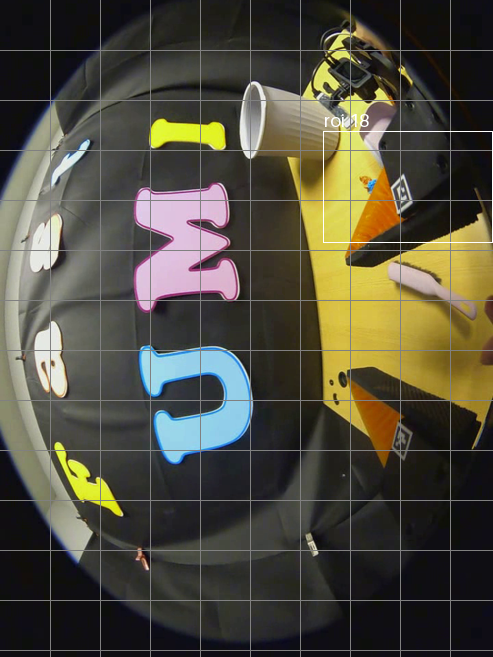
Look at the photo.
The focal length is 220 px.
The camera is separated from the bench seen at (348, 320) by 21.5 in.
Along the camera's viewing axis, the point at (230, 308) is 20.9 in out.
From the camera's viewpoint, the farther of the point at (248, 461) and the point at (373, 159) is the point at (248, 461).
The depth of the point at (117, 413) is 17.3 in.
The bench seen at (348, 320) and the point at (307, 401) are 11.6 in apart.
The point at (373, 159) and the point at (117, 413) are 36.3 in apart.
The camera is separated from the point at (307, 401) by 25.6 in.
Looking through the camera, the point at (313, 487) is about 23.9 in away.
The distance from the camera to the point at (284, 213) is 23.5 in.
